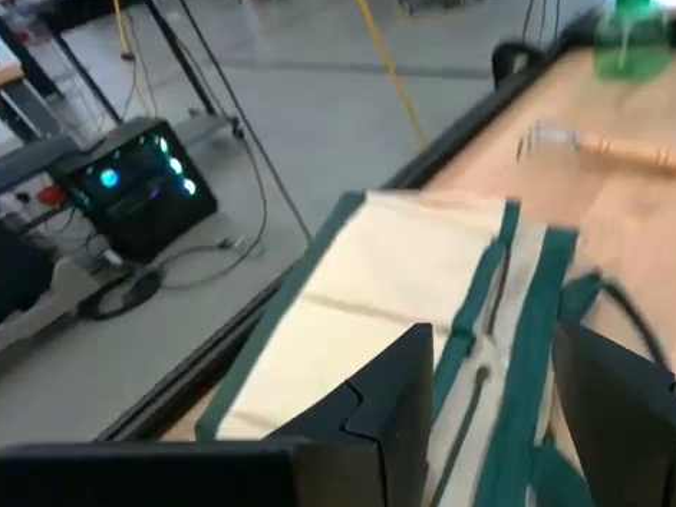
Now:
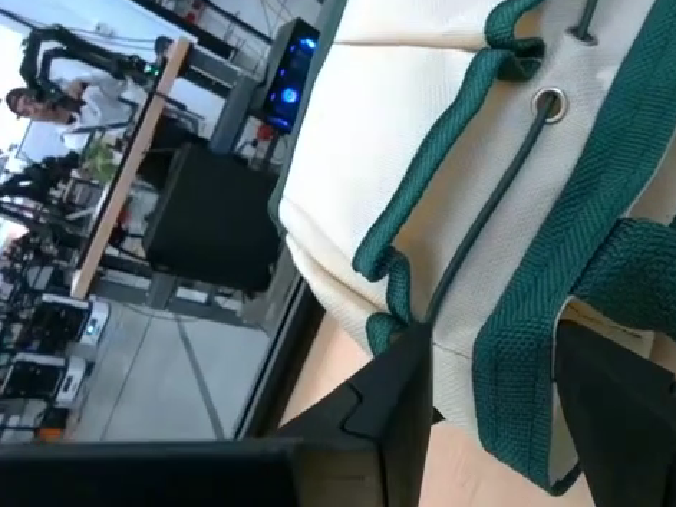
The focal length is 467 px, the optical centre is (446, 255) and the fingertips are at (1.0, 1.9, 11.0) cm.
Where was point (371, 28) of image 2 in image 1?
[344, 293]
